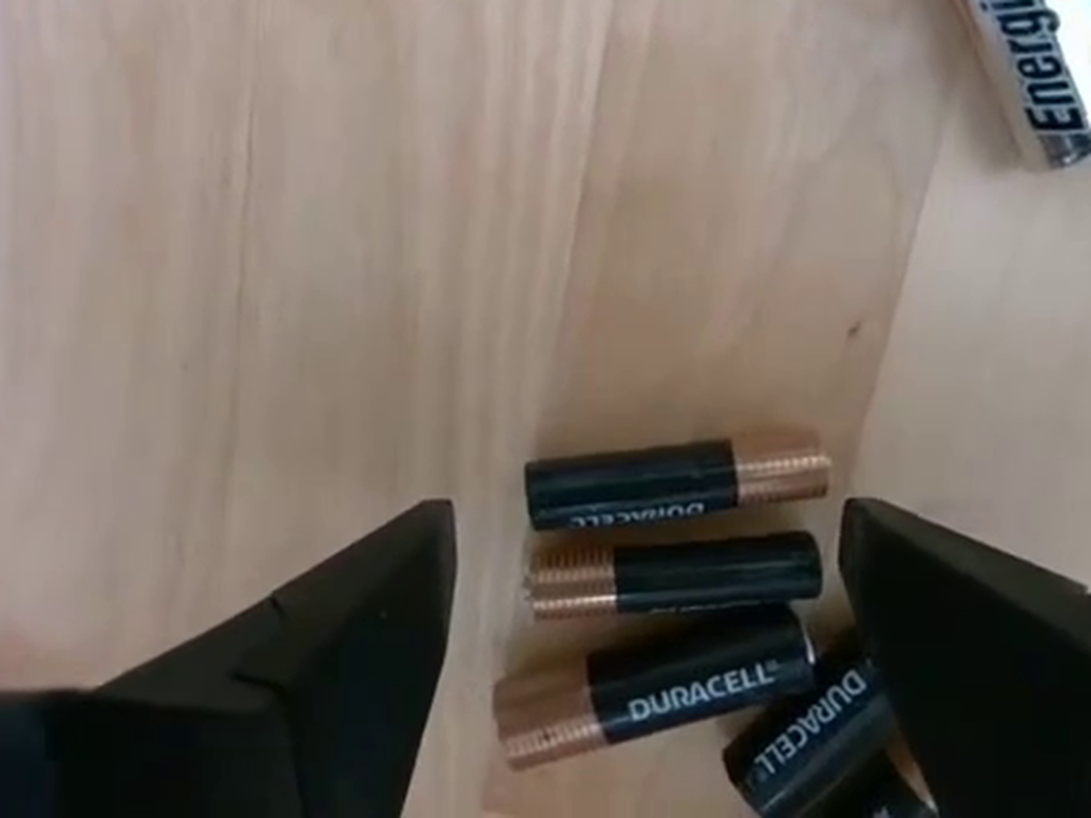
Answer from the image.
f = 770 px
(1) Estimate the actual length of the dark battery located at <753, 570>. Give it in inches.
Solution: It comes to about 1.7 inches.
